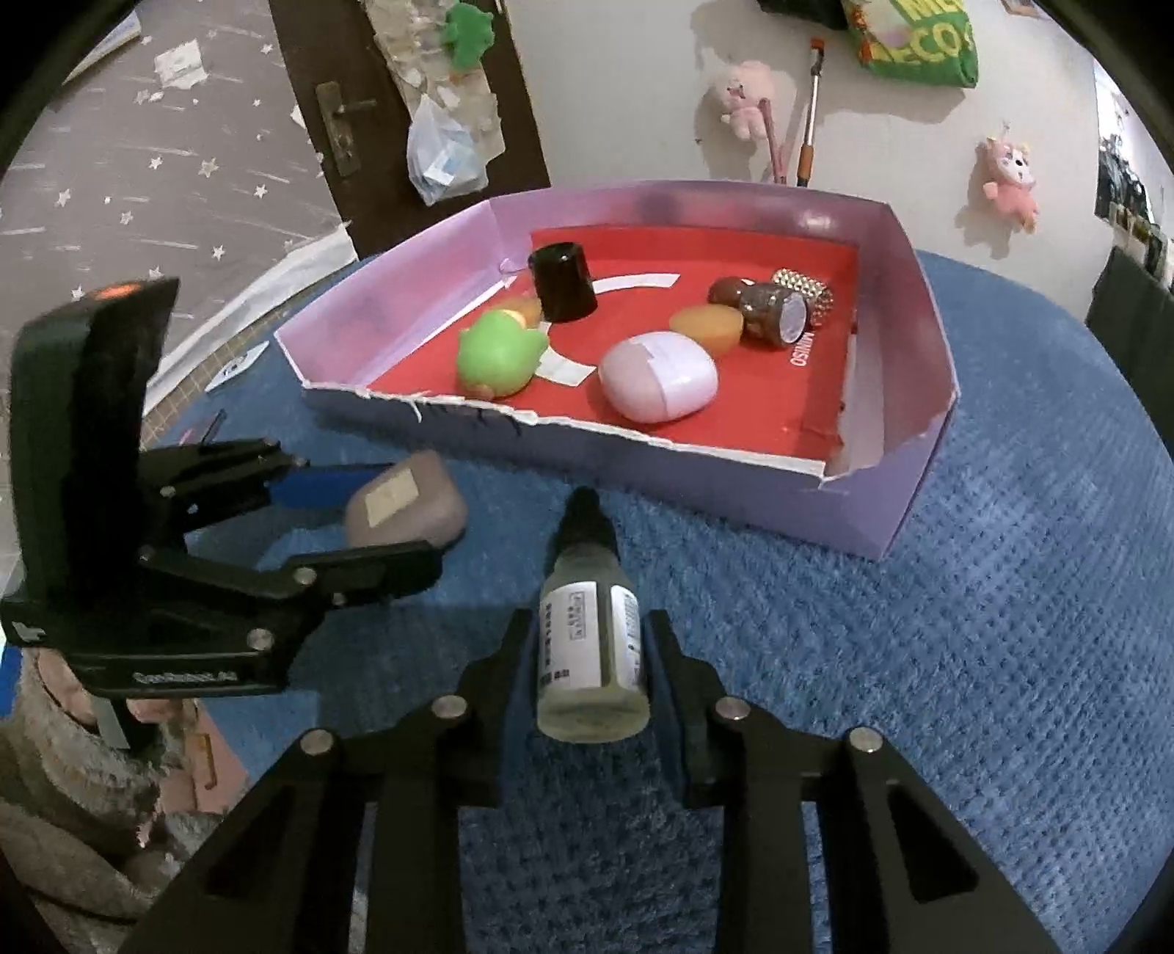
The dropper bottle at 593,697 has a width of 2.5 centimeters.
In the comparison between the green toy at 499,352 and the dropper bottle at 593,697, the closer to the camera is the dropper bottle.
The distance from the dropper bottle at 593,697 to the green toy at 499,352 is 16.2 centimeters.
